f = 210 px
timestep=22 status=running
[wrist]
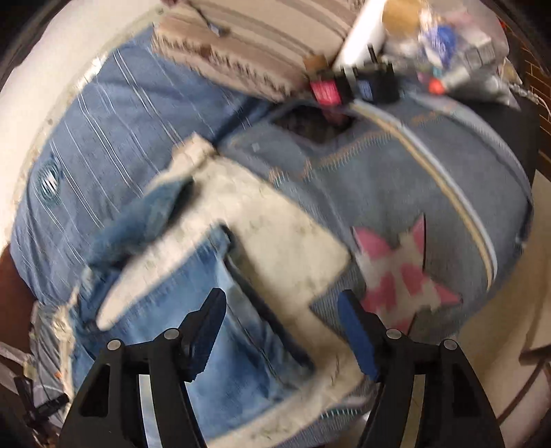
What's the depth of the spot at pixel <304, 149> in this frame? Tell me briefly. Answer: Around 0.211 metres.
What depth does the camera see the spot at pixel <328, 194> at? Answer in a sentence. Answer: It's about 0.170 metres away.
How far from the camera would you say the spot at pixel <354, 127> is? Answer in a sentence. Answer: That's 0.206 metres.
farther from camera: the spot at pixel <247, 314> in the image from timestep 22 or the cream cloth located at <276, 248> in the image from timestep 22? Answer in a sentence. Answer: The cream cloth located at <276, 248> in the image from timestep 22 is the more distant one.
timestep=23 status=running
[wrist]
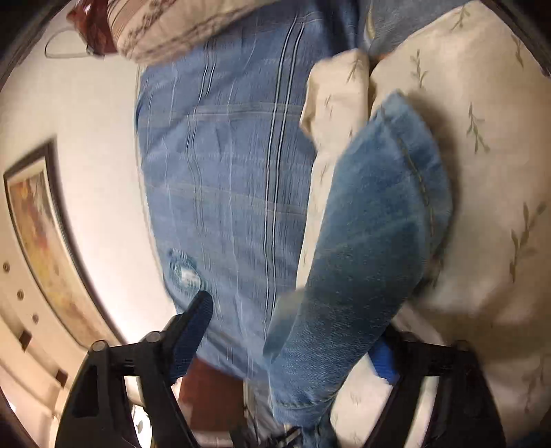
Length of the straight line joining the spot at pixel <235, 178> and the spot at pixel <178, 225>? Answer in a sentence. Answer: I get 0.183 metres.
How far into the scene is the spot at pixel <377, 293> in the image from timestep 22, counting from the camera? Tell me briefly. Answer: 0.120 metres or so.
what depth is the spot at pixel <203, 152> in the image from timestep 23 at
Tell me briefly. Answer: Somewhere near 0.305 metres.
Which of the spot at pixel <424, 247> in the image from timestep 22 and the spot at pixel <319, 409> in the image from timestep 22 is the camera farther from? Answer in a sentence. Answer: The spot at pixel <424, 247> in the image from timestep 22 is further away.
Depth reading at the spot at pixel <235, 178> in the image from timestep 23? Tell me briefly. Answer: About 0.308 metres.
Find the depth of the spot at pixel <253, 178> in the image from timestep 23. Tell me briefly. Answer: Roughly 0.299 metres.
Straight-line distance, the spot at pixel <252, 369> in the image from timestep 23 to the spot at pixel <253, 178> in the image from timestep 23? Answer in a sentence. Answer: I'd say 0.579 metres.
